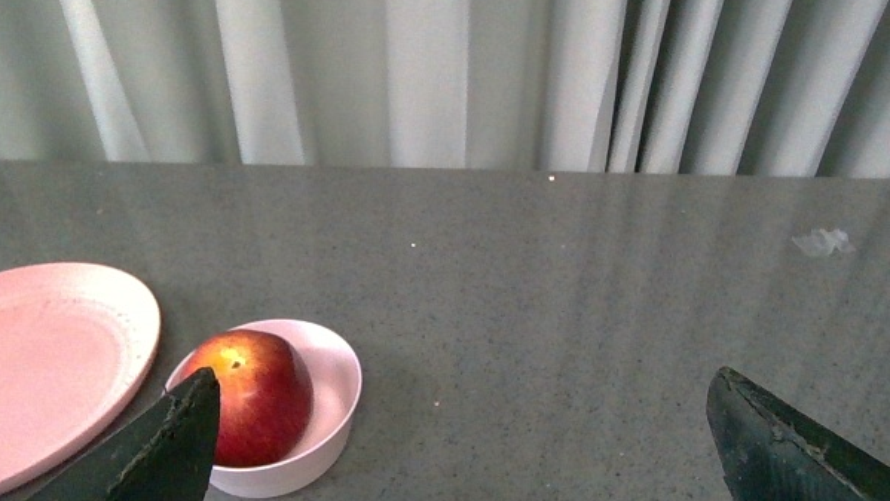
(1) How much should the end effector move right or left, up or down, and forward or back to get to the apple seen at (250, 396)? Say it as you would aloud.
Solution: One hundred one millimetres to the left, one hundred sixty-five millimetres down, one hundred sixty-nine millimetres forward
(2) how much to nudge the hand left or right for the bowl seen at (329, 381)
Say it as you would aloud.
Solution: Sixty-seven millimetres to the left
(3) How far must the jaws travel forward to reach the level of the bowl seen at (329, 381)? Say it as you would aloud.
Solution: Two hundred twenty-eight millimetres
